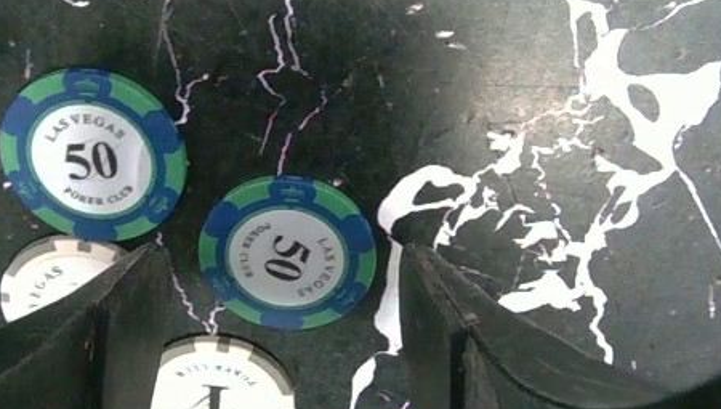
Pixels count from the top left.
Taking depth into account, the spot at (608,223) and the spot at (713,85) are 3.5 centimetres apart.
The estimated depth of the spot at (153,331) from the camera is 13.1 centimetres.
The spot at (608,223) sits 15.6 centimetres from the camera.
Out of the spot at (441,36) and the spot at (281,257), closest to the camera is the spot at (441,36).
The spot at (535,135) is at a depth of 14.6 centimetres.
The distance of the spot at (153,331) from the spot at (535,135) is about 8.6 centimetres.
